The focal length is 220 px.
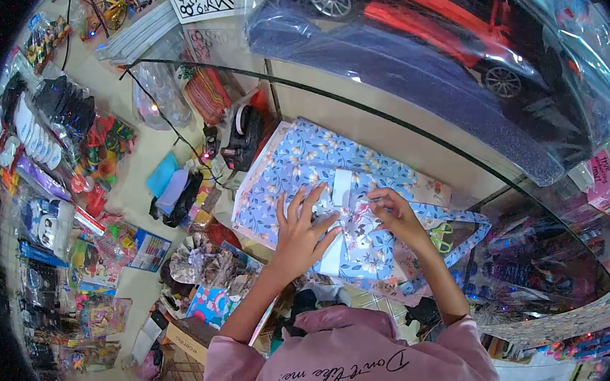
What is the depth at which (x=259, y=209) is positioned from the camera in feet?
1.726

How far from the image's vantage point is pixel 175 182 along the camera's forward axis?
100.2 centimetres

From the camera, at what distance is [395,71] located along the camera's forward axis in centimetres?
9.7

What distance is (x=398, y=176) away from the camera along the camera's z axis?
1.708 ft

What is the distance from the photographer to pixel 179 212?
96.7 centimetres

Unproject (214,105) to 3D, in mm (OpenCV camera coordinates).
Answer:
(-242, -224, 519)

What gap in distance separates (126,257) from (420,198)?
127.0 centimetres

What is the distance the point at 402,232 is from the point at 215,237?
3.603ft

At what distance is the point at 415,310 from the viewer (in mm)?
1237

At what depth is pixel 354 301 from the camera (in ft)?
4.269

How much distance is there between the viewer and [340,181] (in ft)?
1.437

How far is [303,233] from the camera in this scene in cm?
33.8

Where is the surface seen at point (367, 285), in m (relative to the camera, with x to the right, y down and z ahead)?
(0.142, 0.219, 0.462)

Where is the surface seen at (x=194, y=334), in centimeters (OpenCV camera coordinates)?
(-44.4, 55.9, 64.7)
